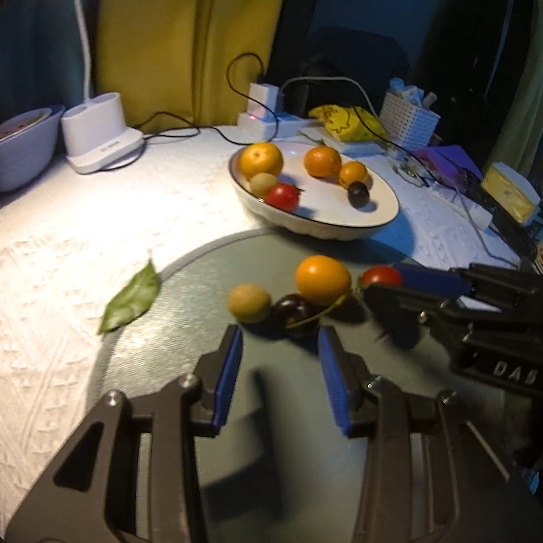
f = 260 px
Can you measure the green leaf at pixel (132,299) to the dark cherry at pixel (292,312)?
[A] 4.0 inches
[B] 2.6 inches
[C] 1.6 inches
[A] 4.0 inches
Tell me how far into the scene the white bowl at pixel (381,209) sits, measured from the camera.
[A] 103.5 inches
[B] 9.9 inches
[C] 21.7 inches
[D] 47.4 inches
[B] 9.9 inches
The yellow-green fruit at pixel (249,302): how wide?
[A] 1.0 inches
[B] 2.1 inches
[A] 1.0 inches
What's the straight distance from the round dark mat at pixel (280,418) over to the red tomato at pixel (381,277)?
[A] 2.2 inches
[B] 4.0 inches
[B] 4.0 inches
